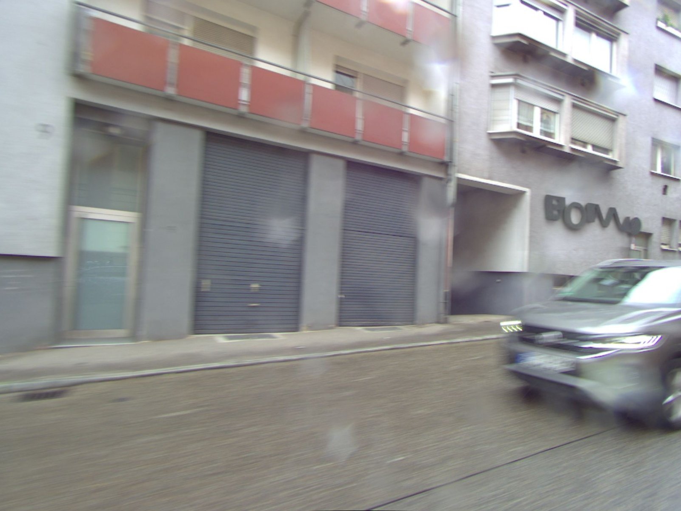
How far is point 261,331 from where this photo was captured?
8968 mm

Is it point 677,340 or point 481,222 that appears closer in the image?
point 677,340

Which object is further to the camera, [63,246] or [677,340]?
[63,246]

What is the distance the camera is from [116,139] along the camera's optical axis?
846 cm

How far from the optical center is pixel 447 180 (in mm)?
11326

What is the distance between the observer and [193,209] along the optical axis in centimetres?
839

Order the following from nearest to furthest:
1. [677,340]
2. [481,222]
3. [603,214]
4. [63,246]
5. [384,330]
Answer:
[677,340] → [63,246] → [384,330] → [481,222] → [603,214]

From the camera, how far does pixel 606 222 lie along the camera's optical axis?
15.2 metres

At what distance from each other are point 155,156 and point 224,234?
6.09ft

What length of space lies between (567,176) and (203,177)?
11.4 metres

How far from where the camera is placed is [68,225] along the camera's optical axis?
8.05 meters

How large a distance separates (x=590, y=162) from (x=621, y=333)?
1200 cm

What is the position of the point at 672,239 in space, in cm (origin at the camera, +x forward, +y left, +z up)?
(1591, -1317, 62)

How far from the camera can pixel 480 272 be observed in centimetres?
1414

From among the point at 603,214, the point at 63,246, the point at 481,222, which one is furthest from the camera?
the point at 603,214

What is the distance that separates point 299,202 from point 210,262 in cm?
231

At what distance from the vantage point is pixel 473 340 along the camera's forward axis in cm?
855

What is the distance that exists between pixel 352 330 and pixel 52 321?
5.55 metres

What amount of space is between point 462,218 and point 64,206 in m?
11.8

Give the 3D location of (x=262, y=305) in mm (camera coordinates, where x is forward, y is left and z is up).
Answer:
(9024, 1642, -1021)

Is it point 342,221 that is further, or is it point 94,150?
point 342,221

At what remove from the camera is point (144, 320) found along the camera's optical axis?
7873 millimetres

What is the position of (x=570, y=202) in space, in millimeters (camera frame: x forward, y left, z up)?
(14324, -8086, 1783)
